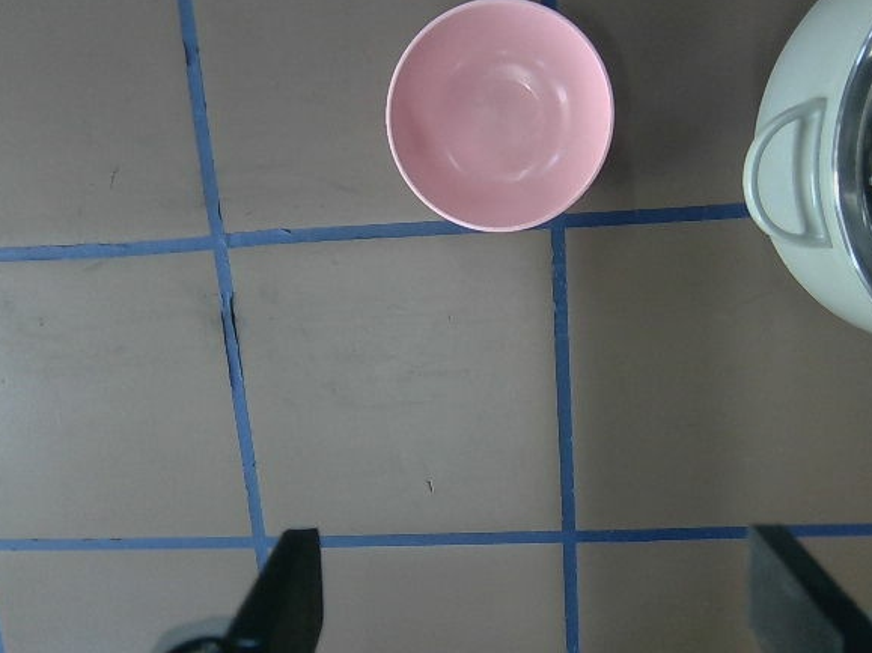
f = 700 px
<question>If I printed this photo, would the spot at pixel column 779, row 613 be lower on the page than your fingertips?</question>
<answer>Yes.</answer>
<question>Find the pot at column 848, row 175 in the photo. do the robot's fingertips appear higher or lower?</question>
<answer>Lower.</answer>
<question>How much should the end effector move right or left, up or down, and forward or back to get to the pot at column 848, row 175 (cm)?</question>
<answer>17 cm to the right, then 10 cm up, then 18 cm forward.</answer>
